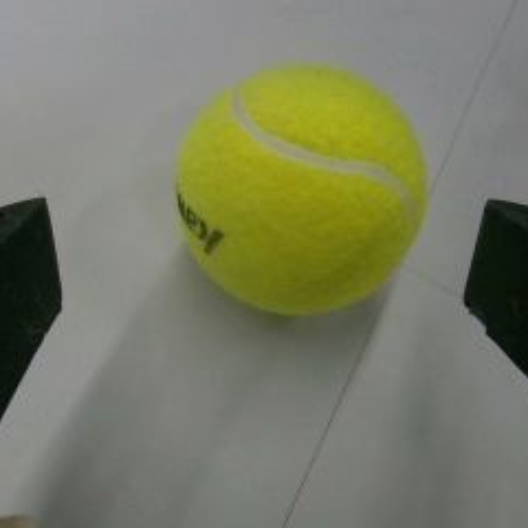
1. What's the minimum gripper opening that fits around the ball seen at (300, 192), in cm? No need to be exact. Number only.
6
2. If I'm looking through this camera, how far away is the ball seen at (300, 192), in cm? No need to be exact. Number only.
10
